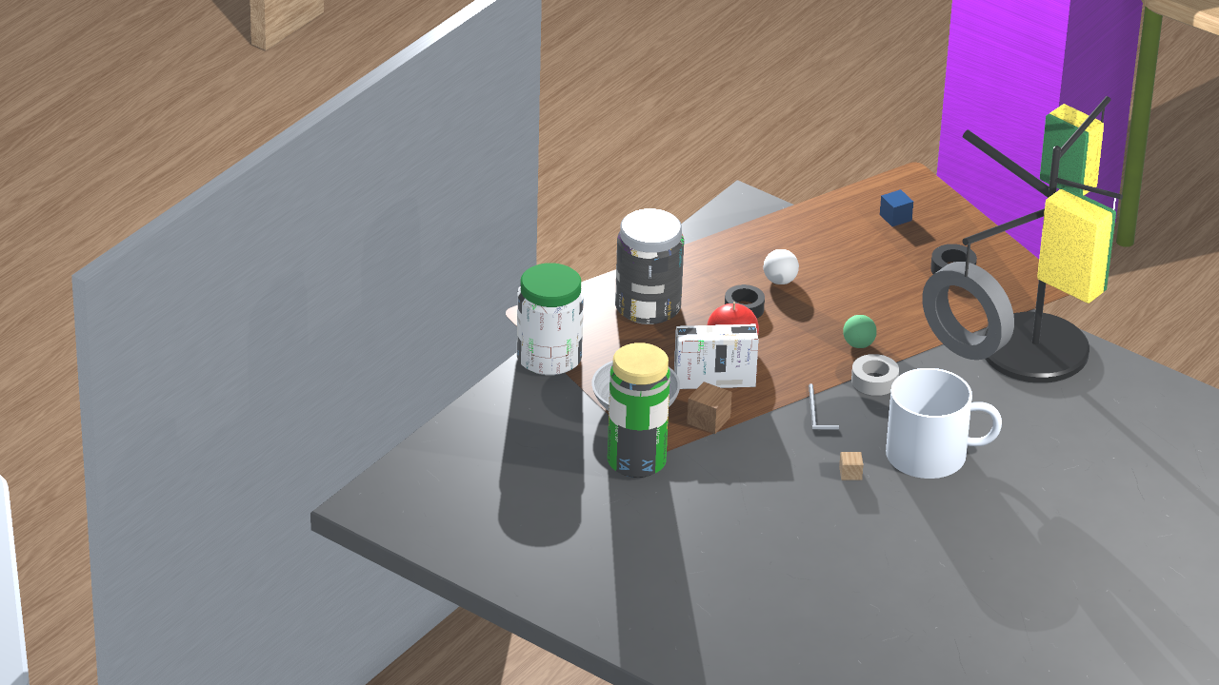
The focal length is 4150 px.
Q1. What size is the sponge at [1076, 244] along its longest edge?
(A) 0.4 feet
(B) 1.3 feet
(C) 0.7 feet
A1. A

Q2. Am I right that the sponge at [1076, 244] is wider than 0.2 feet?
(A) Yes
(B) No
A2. A

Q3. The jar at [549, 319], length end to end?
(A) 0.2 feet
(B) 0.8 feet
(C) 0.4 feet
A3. C

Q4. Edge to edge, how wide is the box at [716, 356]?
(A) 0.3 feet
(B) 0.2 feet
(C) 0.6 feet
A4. A

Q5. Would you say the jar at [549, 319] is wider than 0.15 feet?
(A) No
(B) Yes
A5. B

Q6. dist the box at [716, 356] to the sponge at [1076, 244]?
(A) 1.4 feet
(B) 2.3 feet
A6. A

